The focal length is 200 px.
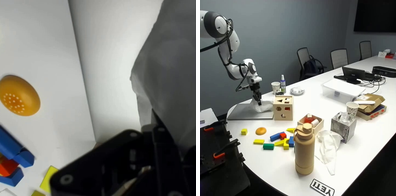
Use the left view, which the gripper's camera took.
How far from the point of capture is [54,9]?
233mm

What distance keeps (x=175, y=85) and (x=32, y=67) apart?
0.229m

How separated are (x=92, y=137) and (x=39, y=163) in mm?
169

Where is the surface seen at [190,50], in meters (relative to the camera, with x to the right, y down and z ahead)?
(0.055, -0.028, 0.113)

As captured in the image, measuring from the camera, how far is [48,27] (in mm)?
249

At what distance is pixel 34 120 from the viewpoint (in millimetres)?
362

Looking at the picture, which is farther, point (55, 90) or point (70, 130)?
point (70, 130)

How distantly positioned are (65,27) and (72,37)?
0.52 inches

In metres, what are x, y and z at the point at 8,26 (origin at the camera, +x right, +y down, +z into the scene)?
(-0.112, -0.091, 0.272)

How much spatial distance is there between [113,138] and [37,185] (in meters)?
0.439

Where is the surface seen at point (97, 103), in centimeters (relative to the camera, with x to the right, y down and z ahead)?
(0.0, 0.8, 26.7)

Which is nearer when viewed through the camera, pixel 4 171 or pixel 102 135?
pixel 102 135

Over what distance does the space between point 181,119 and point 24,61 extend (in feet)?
0.807

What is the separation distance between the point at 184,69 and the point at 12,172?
415mm

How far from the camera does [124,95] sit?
24.4 centimetres

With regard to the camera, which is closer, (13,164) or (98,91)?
(98,91)

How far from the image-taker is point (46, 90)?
309 mm

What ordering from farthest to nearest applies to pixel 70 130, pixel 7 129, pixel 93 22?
pixel 7 129 > pixel 70 130 > pixel 93 22

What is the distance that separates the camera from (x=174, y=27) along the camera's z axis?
0.124 metres

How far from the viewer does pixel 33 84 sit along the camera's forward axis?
12.32 inches

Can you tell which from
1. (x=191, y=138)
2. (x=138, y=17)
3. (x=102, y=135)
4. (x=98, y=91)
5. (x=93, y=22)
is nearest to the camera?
(x=191, y=138)

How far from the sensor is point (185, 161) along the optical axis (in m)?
0.103

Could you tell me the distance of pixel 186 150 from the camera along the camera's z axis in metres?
0.102
